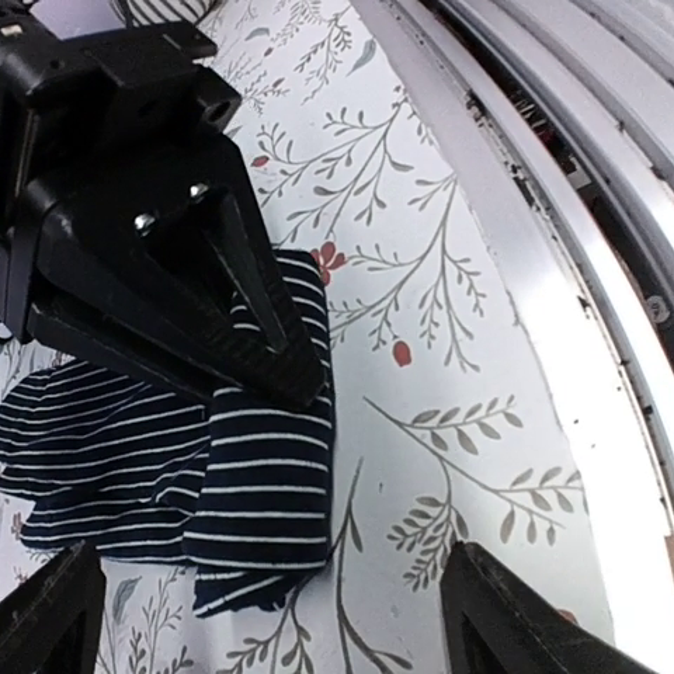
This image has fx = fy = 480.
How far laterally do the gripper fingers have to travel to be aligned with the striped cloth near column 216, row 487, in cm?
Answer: 1.5 centimeters to the left.
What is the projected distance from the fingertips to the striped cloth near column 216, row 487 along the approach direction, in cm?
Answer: Still 3.0 centimeters.
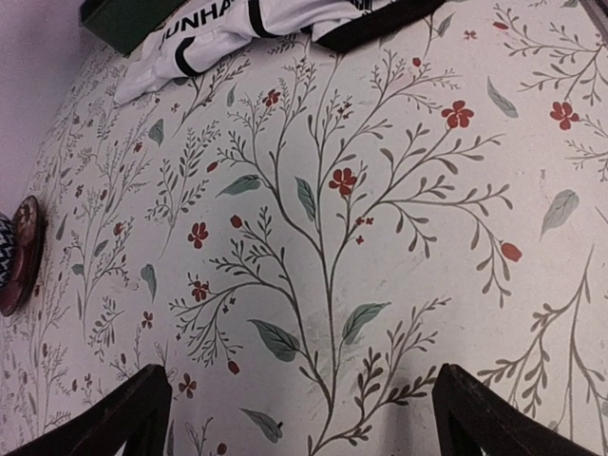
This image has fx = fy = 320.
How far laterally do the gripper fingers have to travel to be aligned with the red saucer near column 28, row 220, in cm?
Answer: 35.9 centimeters to the left.
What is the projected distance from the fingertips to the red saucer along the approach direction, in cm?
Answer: Still 22.9 centimeters.
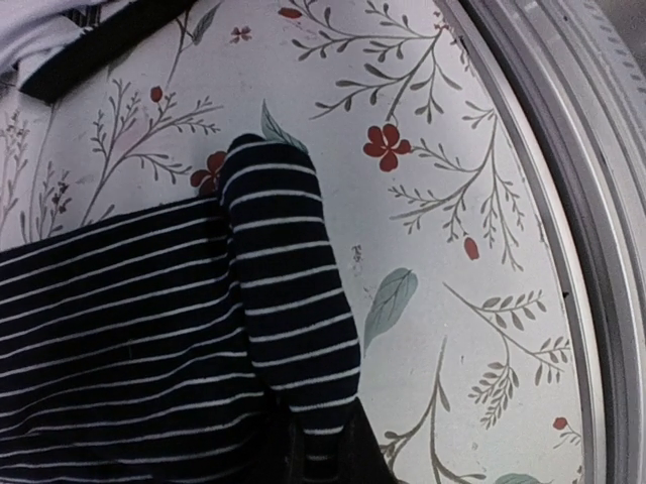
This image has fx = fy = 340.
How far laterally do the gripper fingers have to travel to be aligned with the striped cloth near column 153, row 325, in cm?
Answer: 5.0 centimeters to the left.
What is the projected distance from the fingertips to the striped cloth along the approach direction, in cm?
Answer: Still 1.0 centimeters.
